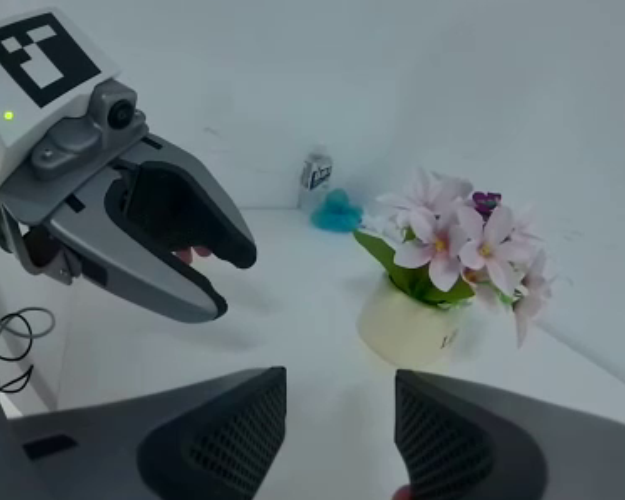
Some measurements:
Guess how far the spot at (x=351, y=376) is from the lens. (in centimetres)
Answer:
Approximately 23.4 cm
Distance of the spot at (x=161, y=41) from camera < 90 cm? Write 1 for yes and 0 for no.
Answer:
1
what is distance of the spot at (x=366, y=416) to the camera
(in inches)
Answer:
Approximately 7.7 in
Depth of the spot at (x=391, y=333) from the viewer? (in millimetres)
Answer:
Approximately 245 mm
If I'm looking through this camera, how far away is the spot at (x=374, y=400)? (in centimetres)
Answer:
Approximately 21.1 cm
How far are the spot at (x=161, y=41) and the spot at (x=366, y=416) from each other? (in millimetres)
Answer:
Approximately 697 mm
